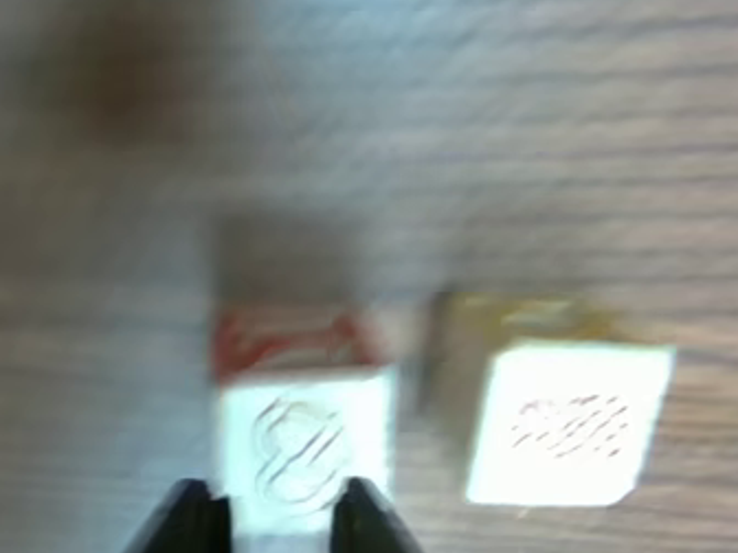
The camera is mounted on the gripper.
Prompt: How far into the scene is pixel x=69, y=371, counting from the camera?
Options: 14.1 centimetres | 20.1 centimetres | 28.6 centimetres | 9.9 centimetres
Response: 14.1 centimetres

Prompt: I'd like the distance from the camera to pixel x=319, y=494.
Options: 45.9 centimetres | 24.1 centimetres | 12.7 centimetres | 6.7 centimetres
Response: 12.7 centimetres

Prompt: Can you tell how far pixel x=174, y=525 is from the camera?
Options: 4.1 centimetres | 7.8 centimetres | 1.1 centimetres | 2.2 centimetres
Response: 7.8 centimetres

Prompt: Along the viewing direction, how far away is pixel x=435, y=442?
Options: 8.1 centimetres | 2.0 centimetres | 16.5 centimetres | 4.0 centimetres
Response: 16.5 centimetres

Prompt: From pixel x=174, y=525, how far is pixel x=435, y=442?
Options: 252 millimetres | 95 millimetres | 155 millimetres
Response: 95 millimetres

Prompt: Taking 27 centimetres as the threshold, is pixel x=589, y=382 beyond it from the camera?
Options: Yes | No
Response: No

